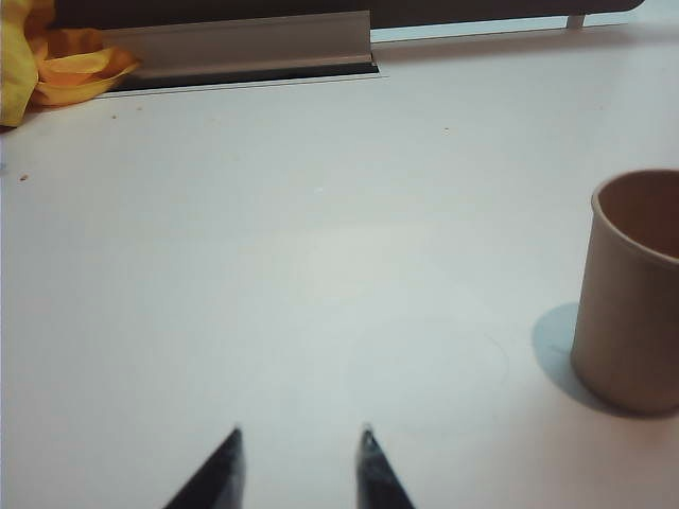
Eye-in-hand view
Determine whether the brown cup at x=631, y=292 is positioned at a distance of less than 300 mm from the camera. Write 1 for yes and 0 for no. 1
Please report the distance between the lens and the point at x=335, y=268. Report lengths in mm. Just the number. 320
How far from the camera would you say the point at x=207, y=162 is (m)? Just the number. 0.453
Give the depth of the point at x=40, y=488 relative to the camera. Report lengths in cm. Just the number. 21.1
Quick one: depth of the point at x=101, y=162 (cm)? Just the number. 46.3
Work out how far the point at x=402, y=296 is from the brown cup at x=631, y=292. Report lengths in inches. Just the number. 5.2
